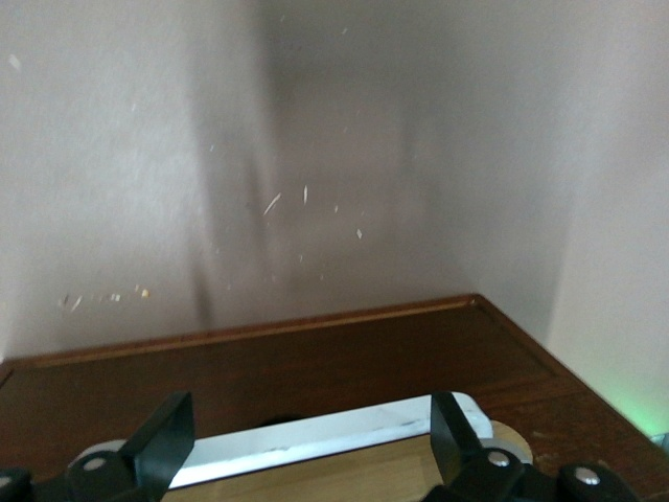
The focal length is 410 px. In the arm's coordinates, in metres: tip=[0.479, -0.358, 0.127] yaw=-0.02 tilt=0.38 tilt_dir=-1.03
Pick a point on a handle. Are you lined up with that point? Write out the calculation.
Handle: pixel (314, 440)
Going straight down, the gripper lands at: (282, 269)
Offset right in the picture ≈ -0.001 m
Offset up in the picture ≈ -0.012 m
Picture right, in the arm's axes = (cos(yaw), sin(yaw)) = (cos(-0.02), sin(-0.02)) = (1.000, -0.020)
Picture up, in the arm's axes = (-sin(yaw), cos(yaw)) = (0.020, 1.000)
Move = offset right × picture right + offset up × picture up = -0.001 × (1.000, -0.020) + (-0.012) × (0.020, 1.000) = (-0.001, -0.012) m
New position = tip + move = (0.479, -0.358) + (-0.001, -0.012) = (0.478, -0.370) m
Length of the move = √((-0.001)² + (-0.012)²) = 0.012 m
Lined up (within 0.02 m)? 0.012 < 0.02, so yes
